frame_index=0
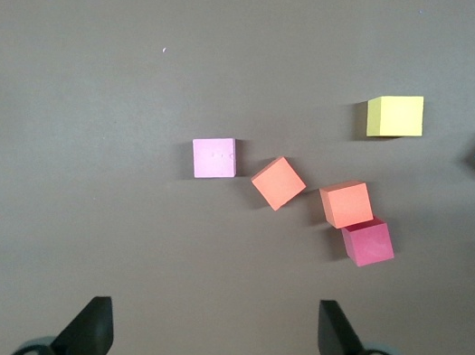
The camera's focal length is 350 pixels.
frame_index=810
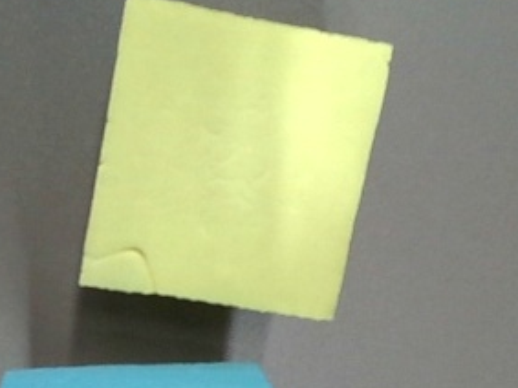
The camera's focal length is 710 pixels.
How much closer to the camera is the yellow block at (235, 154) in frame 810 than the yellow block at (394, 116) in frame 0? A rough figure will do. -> 37 centimetres.
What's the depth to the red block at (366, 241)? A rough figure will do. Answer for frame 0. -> 55 centimetres.
